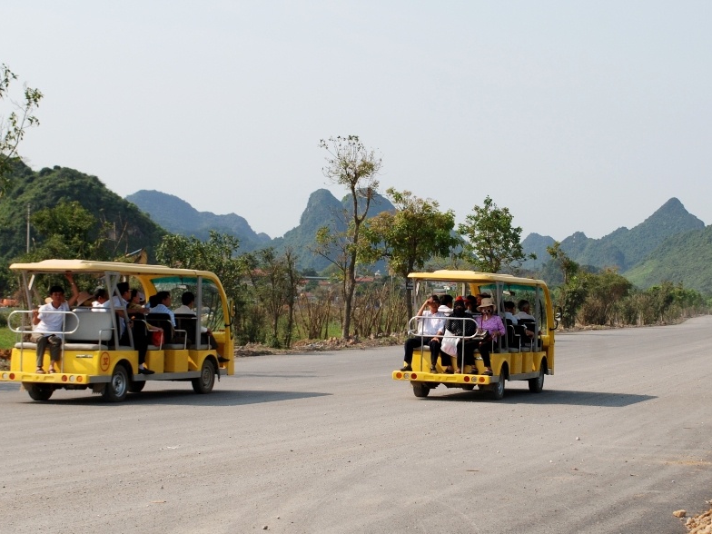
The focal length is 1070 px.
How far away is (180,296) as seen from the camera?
61.7ft

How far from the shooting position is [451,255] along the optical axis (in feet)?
170

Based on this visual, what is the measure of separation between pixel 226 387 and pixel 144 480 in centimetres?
1123

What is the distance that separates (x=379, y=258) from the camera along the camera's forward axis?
4505cm

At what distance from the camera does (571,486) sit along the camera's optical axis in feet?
32.2

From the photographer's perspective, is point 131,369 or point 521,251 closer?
point 131,369

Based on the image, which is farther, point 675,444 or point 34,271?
point 34,271

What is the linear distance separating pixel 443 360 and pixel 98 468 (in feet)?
30.0

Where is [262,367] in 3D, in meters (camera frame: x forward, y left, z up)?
(27.38, 2.41, -2.58)

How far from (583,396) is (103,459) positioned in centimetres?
1187

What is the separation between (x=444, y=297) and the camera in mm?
18587

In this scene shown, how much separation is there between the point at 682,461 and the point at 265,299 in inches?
1134

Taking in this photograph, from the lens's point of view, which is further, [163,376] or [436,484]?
[163,376]

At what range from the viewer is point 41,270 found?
1624 cm

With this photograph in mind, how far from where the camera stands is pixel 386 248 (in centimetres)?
4575

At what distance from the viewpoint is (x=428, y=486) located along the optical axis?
31.1 feet

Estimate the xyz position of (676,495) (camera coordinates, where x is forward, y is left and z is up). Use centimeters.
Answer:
(963, -286, -204)

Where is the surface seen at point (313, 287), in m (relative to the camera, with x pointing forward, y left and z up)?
(64.39, 2.55, -1.23)

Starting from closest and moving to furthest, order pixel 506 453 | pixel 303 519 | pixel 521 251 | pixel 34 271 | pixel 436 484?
pixel 303 519 < pixel 436 484 < pixel 506 453 < pixel 34 271 < pixel 521 251

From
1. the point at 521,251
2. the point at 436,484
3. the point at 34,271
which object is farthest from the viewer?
the point at 521,251

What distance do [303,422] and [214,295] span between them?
18.1ft

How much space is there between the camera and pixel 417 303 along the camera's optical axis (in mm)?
19481

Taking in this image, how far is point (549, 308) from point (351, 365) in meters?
8.82
